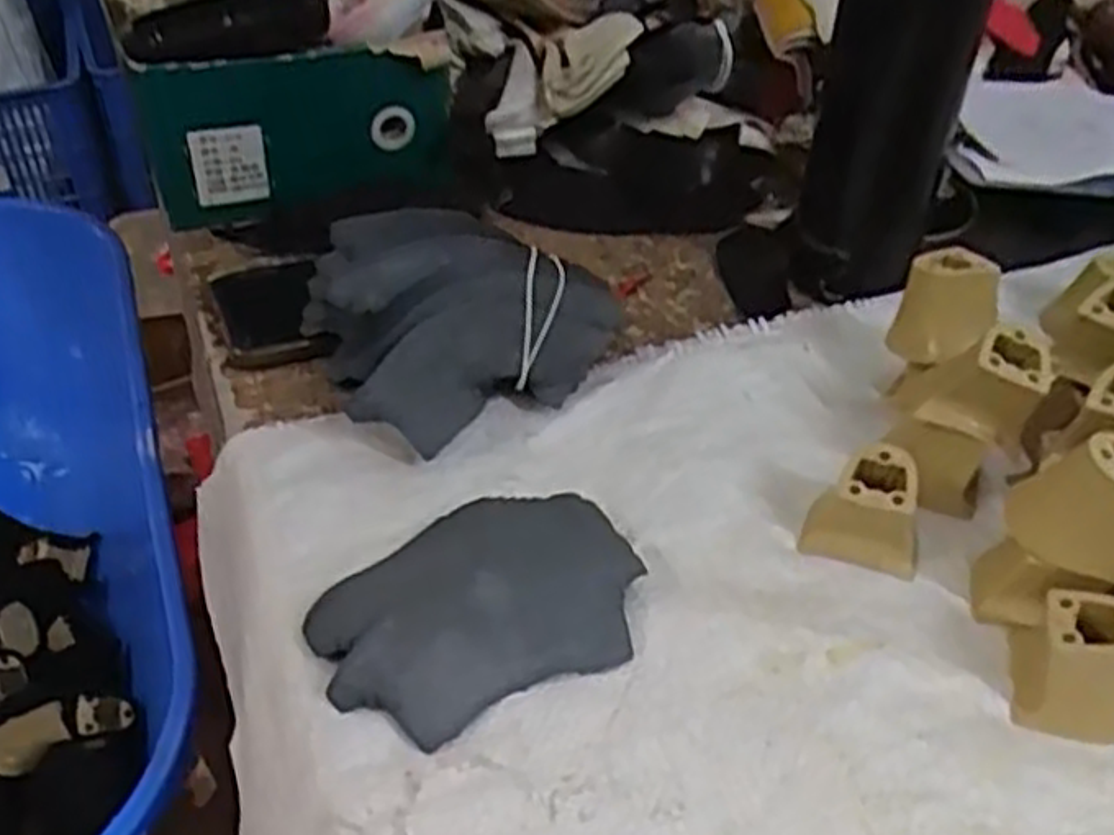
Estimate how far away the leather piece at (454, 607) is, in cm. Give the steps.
Edge pixels: (326, 698), (635, 553)
True span ≈ 12.7 cm
Span in the image = sqrt((635 - 326)^2 + (698 - 553)^2) = 341 px
Focal length ≈ 1080 px
Distance from the camera = focal length * true span / span in the image = 1080 * 12.7 / 341 = 40.2 cm
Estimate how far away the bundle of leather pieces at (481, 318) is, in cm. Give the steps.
Edge pixels: (302, 330), (620, 330)
True span ≈ 14.5 cm
Span in the image = 620 - 302 = 318 px
Distance from the camera = focal length * true span / span in the image = 1080 * 14.5 / 318 = 49.2 cm
